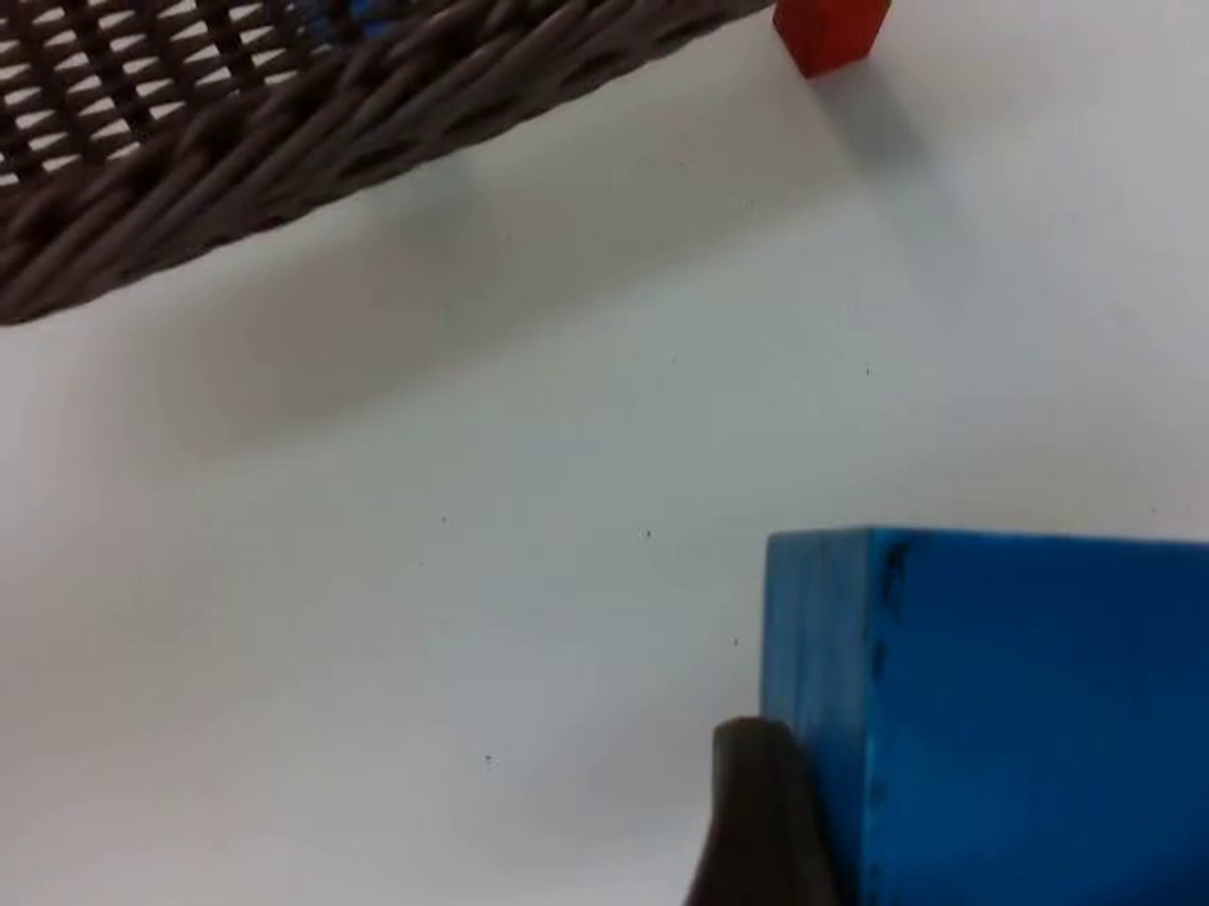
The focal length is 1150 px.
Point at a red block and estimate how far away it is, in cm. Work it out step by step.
Position in the image: (826, 31)
Endpoints: (781, 40), (875, 40)
Apparent span = 875 - 781 = 94 px
Physical span ≈ 3.4 cm
Distance from the camera = focal length · physical span / apparent span = 1150 · 3.4 / 94 = 41.6 cm
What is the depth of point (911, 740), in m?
0.089
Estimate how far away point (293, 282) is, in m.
0.375
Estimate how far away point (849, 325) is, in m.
0.391
